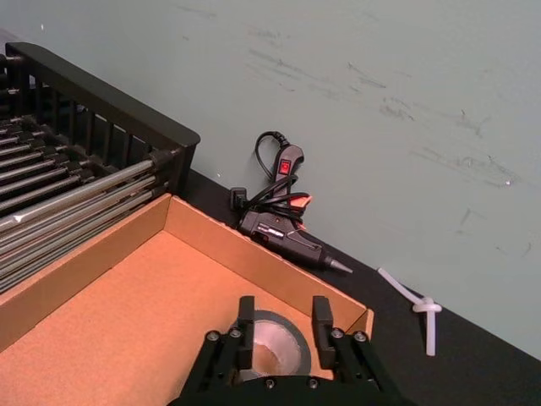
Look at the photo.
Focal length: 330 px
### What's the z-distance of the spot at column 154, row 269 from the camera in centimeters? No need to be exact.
About 27 cm.

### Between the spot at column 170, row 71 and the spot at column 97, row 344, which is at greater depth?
The spot at column 170, row 71.

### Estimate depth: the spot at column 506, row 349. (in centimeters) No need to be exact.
About 35 cm.

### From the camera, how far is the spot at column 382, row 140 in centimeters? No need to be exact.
About 32 cm.

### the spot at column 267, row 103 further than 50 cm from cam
No.

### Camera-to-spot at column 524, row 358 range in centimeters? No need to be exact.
About 35 cm.

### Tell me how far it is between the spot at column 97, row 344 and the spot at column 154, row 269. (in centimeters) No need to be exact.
About 7 cm.

